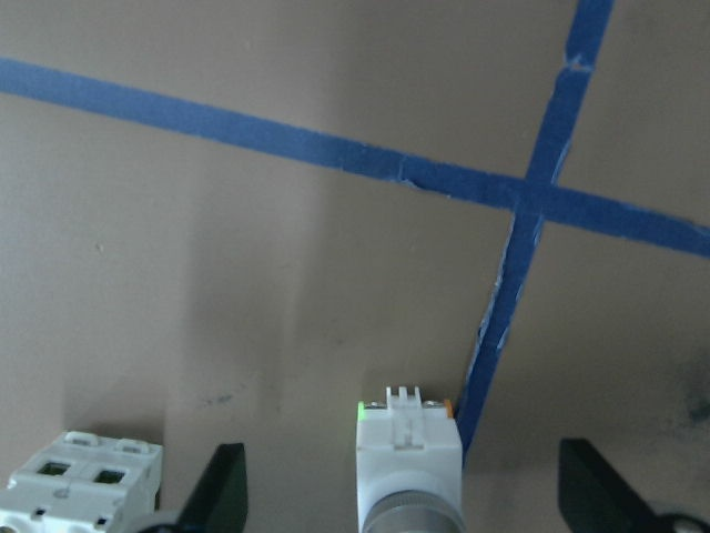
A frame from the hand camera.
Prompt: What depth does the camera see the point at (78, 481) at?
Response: around 156 mm

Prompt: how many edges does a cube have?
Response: twelve edges

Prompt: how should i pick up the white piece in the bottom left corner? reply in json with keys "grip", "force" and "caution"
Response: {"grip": "hold it by its opposite flat sides", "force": "gentle but firm", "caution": "keep clear of the openings on top"}

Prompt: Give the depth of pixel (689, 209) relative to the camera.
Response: around 160 mm

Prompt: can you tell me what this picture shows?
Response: a view down onto a plain brownish-grey surface with crossing strips of blue tape, two white plastic parts near the bottom and black gripper fingers at the lower edge.

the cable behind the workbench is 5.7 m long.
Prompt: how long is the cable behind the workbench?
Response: the cable behind the workbench is 5.7 m long.

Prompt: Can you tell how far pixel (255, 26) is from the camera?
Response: around 149 mm

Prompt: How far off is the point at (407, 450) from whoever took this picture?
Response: around 143 mm

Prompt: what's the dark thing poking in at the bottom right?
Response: a black gripper finger

